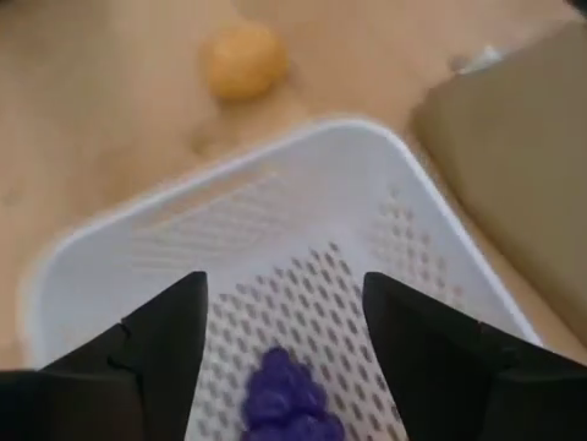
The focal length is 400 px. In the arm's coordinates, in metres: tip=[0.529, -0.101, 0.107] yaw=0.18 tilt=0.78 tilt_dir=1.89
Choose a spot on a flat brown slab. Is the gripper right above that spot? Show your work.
Flat brown slab: at (543, 146)
Where the gripper would land: (299, 338)
Error right in the image ≈ 0.124 m
Error up in the image ≈ 0.087 m
Image right, in the arm's axes = (cos(yaw), sin(yaw)) = (cos(0.18), sin(0.18)) = (0.984, 0.179)
Image up, in the arm's axes = (-sin(yaw), cos(yaw)) = (-0.179, 0.984)
Move = error right × image right + error up × image up = 0.124 × (0.984, 0.179) + 0.087 × (-0.179, 0.984) = (0.106, 0.108) m
New position = tip + move = (0.529, -0.101) + (0.106, 0.108) = (0.635, 0.007) m
Distance to move = √(0.106² + 0.108²) = 0.151 m
Lined up (within 0.02 m)? 0.151 ≥ 0.02, so no
